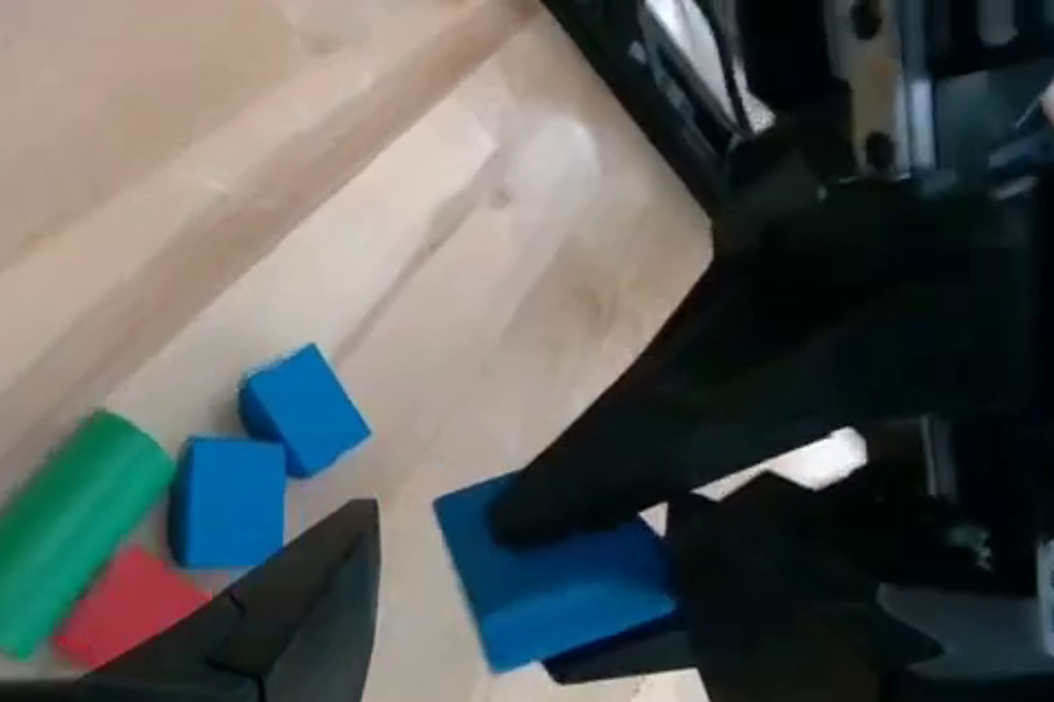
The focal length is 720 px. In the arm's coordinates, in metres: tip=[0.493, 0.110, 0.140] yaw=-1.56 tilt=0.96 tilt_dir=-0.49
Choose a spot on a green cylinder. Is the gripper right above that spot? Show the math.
Green cylinder: pixel (23, 570)
Where the gripper would land: (519, 521)
Error right in the picture ≈ -0.056 m
Error up in the picture ≈ 0.006 m, ignoring height (the point only appears below the landing spot because of the viewpoint)
Picture right, in the arm's axes = (cos(yaw), sin(yaw)) = (cos(-1.56), sin(-1.56)) = (0.011, -1.000)
Picture up, in the arm's axes = (-sin(yaw), cos(yaw)) = (1.000, 0.011)
Move = error right × picture right + error up × picture up = -0.056 × (0.011, -1.000) + 0.006 × (1.000, 0.011) = (0.005, 0.056) m
New position = tip + move = (0.493, 0.110) + (0.005, 0.056) = (0.498, 0.166) m
Length of the move = √(0.005² + 0.056²) = 0.056 m
Lined up (within 0.02 m)? 0.056 ≥ 0.02, so no
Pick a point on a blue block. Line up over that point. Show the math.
Blue block: pixel (557, 594)
Where the gripper would land: (519, 521)
Error right in the picture ≈ 0.006 m
Error up in the picture ≈ -0.010 m
Picture right, in the arm's axes = (cos(yaw), sin(yaw)) = (cos(-1.56), sin(-1.56)) = (0.011, -1.000)
Picture up, in the arm's axes = (-sin(yaw), cos(yaw)) = (1.000, 0.011)
Move = error right × picture right + error up × picture up = 0.006 × (0.011, -1.000) + (-0.010) × (1.000, 0.011) = (-0.010, -0.006) m
New position = tip + move = (0.493, 0.110) + (-0.010, -0.006) = (0.483, 0.104) m
Length of the move = √((-0.010)² + (-0.006)²) = 0.012 m
Lined up to begin with (within 0.02 m)? 0.012 < 0.02, so yes
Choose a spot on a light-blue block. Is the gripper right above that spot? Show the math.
Light-blue block: pixel (228, 488)
Where the gripper would land: (519, 521)
Error right in the picture ≈ -0.010 m
Error up in the picture ≈ 0.036 m
Picture right, in the arm's axes = (cos(yaw), sin(yaw)) = (cos(-1.56), sin(-1.56)) = (0.011, -1.000)
Picture up, in the arm's axes = (-sin(yaw), cos(yaw)) = (1.000, 0.011)
Move = error right × picture right + error up × picture up = -0.010 × (0.011, -1.000) + 0.036 × (1.000, 0.011) = (0.036, 0.010) m
New position = tip + move = (0.493, 0.110) + (0.036, 0.010) = (0.529, 0.120) m
Length of the move = √(0.036² + 0.010²) = 0.037 m
Lined up (within 0.02 m)? 0.037 ≥ 0.02, so no
